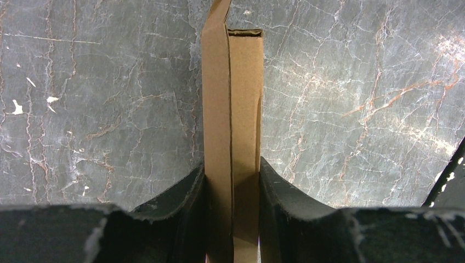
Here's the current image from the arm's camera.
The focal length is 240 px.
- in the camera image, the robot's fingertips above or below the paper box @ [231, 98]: below
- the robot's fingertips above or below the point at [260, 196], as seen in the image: above
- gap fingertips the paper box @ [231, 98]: 62 mm
